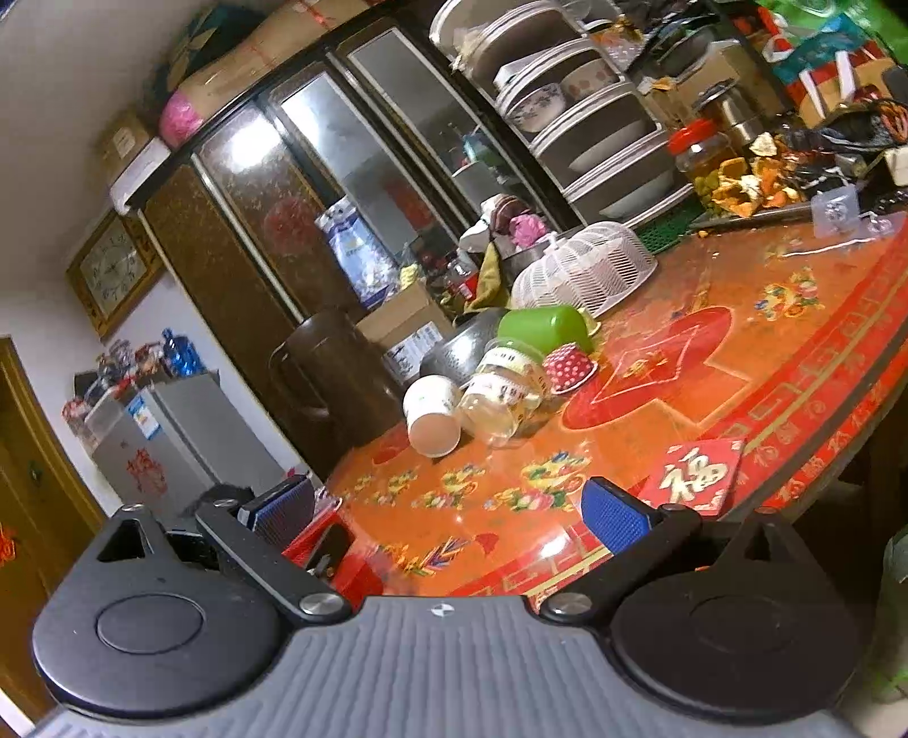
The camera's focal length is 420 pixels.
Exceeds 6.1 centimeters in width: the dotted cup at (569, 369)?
no
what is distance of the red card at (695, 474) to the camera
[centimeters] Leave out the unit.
18.3
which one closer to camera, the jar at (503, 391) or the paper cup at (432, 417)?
jar
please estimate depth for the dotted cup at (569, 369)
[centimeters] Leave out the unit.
37.5
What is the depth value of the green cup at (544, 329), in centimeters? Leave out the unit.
43.1
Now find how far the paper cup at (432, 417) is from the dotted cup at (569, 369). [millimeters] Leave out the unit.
147
